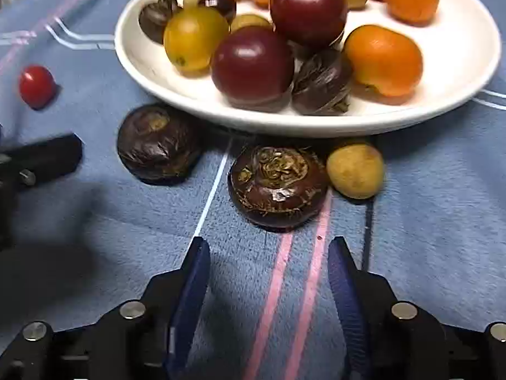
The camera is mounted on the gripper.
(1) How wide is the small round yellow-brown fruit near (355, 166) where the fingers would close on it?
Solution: In reality, the small round yellow-brown fruit near (355, 166) is 2.3 centimeters wide.
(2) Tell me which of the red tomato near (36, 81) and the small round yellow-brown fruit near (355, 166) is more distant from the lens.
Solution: Of the red tomato near (36, 81) and the small round yellow-brown fruit near (355, 166), the camera is farther from the red tomato.
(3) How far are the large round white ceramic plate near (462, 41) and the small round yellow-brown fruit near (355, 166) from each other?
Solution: The distance separating the large round white ceramic plate near (462, 41) and the small round yellow-brown fruit near (355, 166) is roughly 13.6 centimeters.
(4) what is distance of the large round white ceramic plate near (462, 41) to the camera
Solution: The range from the camera to the large round white ceramic plate near (462, 41) is 19.0 centimeters.
